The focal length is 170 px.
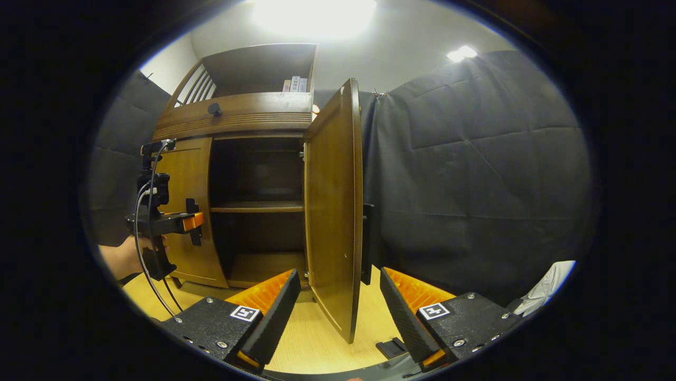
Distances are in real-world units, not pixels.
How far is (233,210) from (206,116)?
287 mm

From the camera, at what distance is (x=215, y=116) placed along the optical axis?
29.6cm

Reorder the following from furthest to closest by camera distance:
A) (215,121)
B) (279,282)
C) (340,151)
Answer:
(215,121) > (340,151) > (279,282)

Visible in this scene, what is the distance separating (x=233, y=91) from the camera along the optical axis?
21.45 inches

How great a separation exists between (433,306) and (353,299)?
123 millimetres

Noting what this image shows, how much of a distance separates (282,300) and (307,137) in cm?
34.8

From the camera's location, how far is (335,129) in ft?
0.655

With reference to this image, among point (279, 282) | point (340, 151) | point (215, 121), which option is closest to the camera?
point (279, 282)

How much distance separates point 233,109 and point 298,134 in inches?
7.64

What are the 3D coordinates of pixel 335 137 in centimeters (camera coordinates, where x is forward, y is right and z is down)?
(19.8, -0.5, -7.9)

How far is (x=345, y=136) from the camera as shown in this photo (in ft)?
0.560

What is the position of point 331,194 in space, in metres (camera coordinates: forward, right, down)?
(0.215, -0.010, 0.000)

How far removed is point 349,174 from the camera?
0.165 m

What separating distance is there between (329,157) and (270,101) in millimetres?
292

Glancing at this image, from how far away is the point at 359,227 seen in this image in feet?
0.520

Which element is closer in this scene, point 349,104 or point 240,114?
point 349,104

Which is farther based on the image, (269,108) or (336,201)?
(269,108)

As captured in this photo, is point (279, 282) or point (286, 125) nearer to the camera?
point (279, 282)

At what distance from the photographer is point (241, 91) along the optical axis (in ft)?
1.837

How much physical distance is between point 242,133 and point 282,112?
113 mm

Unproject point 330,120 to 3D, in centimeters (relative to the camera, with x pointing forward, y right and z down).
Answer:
(21.1, -1.1, -11.4)

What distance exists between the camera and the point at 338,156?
0.189 metres

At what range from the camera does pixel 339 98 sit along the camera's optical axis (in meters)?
0.181
